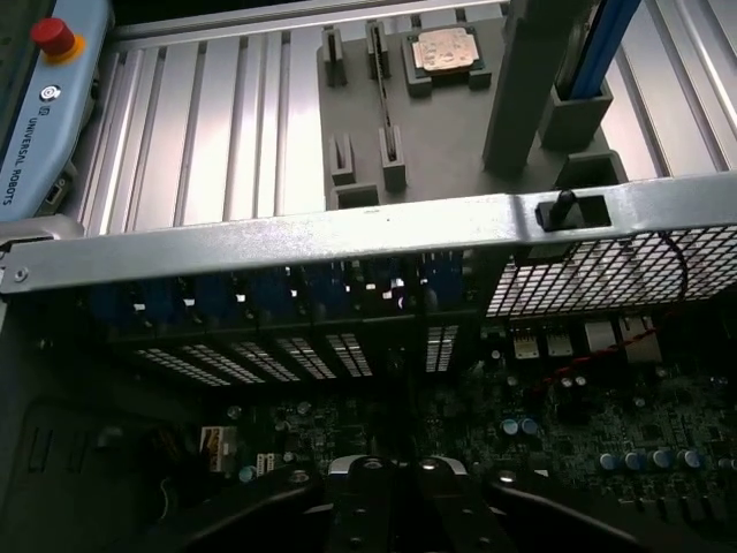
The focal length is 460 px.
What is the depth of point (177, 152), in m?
0.377
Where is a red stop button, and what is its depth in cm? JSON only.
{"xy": [52, 35], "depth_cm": 34.2}
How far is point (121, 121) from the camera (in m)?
0.390
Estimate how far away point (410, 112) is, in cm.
36.2
